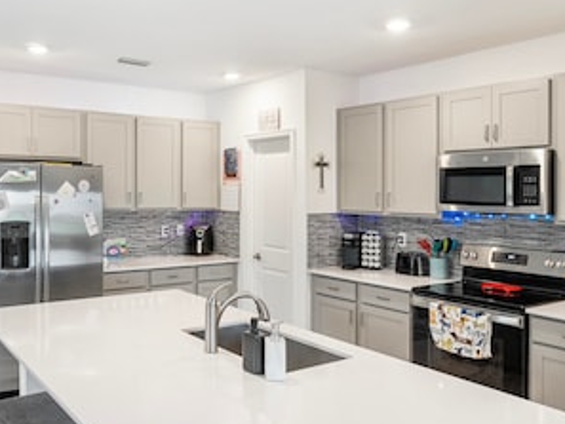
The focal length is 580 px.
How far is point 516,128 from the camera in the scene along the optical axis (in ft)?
12.4

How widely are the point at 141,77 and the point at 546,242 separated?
3304 mm

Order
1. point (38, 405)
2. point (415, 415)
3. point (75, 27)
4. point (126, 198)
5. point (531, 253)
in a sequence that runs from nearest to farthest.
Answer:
1. point (415, 415)
2. point (38, 405)
3. point (75, 27)
4. point (531, 253)
5. point (126, 198)

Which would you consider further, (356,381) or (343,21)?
(343,21)

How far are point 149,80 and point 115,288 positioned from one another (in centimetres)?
184

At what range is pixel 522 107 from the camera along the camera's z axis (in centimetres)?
374

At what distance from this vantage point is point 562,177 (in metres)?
3.59

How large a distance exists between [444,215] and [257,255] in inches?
64.7

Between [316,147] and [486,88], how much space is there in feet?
4.41

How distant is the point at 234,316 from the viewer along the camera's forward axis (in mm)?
2975

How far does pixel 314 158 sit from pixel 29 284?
93.8 inches

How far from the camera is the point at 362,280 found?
4.34 metres

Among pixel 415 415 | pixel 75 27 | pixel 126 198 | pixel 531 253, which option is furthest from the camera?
pixel 126 198

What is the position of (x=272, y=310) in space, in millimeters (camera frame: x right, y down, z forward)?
(-107, 851, 5104)

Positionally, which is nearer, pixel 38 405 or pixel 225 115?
pixel 38 405

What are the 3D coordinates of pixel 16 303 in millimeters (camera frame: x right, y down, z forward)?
(-1904, 652, 3959)

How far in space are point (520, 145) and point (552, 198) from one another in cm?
38

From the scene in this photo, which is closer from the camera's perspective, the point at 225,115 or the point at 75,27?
the point at 75,27

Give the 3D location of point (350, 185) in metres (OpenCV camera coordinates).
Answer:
(0.52, -0.22, 4.75)

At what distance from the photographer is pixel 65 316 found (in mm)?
2764

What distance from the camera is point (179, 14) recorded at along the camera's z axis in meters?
3.17

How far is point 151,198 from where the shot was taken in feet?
16.8

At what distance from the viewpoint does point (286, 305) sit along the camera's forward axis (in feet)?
16.1
